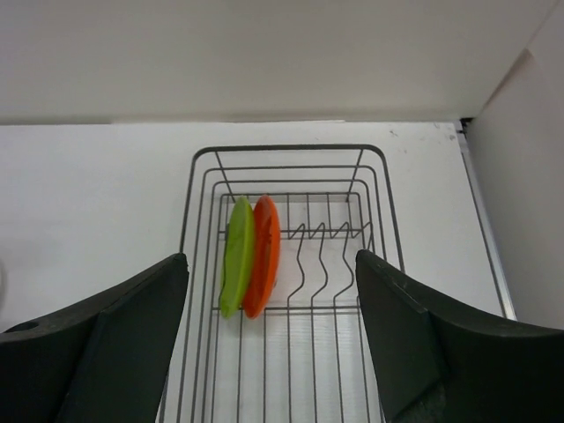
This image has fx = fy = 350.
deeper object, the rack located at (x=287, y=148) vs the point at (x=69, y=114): the point at (x=69, y=114)
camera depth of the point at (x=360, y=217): 525 mm
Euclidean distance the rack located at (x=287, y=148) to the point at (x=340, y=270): 186 mm
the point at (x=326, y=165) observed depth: 570 mm
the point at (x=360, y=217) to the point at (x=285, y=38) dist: 276 mm
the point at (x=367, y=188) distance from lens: 533 mm
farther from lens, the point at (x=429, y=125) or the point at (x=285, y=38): the point at (x=429, y=125)
